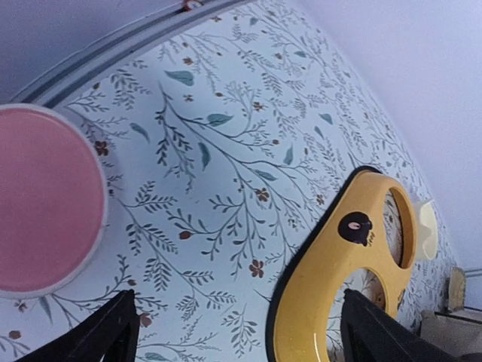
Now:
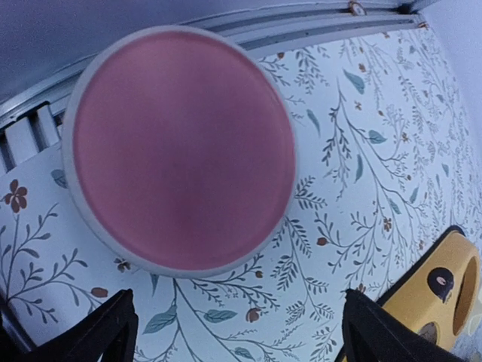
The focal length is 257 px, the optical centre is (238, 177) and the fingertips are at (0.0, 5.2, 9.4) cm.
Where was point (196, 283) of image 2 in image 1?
[80, 305]
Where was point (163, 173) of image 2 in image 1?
out of view
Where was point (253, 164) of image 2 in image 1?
[62, 194]
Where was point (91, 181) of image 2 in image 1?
out of view
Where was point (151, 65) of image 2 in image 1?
out of view
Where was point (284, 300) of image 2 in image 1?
[169, 299]
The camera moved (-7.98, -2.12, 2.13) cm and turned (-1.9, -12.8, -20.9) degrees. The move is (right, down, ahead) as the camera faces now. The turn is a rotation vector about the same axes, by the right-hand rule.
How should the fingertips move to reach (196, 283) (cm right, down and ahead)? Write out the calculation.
In image 1: (80, 305)
Lens distortion: too large to triangulate
Estimated depth ≈ 15.8 cm
Right of the camera ≈ -2.8 cm
Down from the camera ≈ 6.9 cm
From the fingertips = (right, down, depth) - fingertips = (-2.8, 6.9, 15.8) - (0.0, 5.2, 9.4) = (-2.8, 1.7, 6.4) cm
Between the fingers? no
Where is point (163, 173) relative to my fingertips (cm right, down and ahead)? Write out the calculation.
In image 1: out of view, so can't triangulate
Estimated depth ≈ 11.0 cm
Right of the camera = (x - centre x) × depth / focal length = (163 - 238) × 11.0 / 257 = -3.2 cm
Down from the camera = (y - centre y) × depth / focal length = (173 - 177) × 11.0 / 257 = -0.2 cm
From the fingertips = (right, down, depth) - fingertips = (-3.2, -0.2, 11.0) - (0.0, 5.2, 9.4) = (-3.2, -5.4, 1.6) cm
Between the fingers? no
